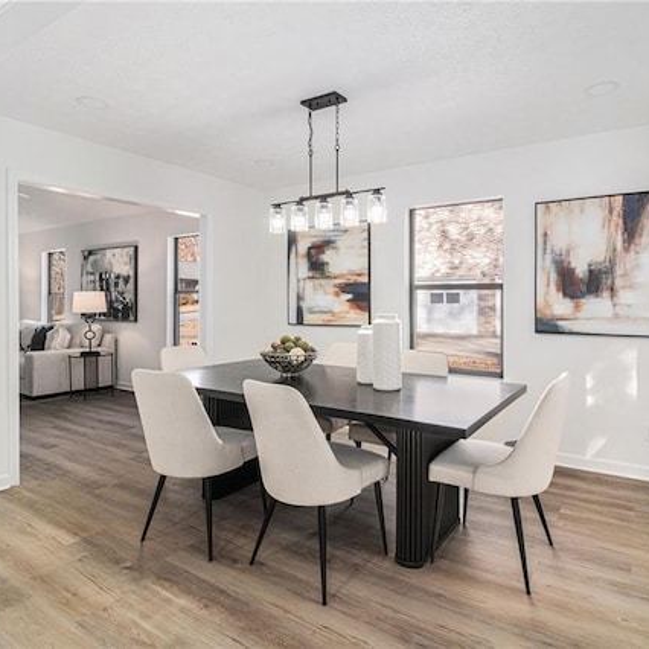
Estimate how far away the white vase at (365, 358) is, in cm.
265.0
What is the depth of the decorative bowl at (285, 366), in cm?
277.1
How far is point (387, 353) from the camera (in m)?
2.47
